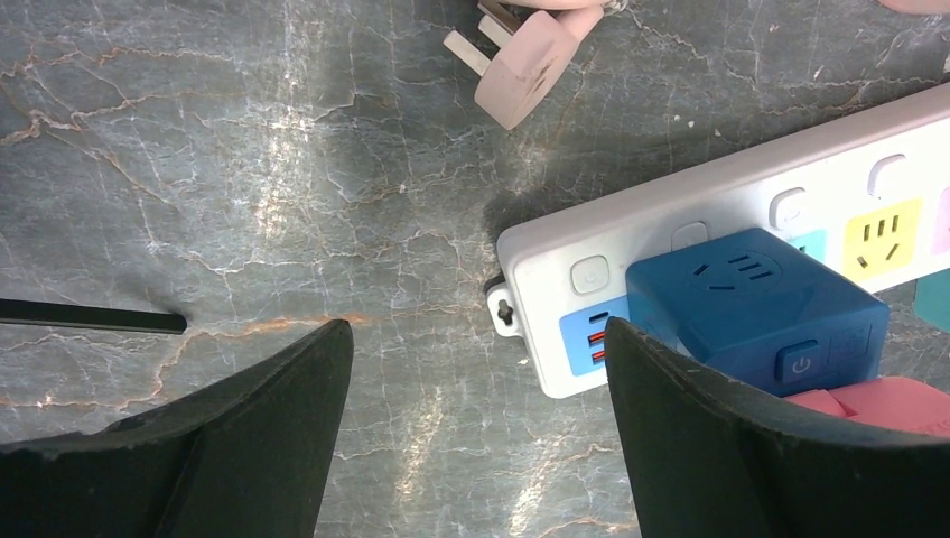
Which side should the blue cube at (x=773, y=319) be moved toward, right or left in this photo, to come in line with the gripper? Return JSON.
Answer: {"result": "left"}
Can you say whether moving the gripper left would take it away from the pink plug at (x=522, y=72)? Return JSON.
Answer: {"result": true}
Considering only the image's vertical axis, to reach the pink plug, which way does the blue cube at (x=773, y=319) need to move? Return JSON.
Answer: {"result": "up"}
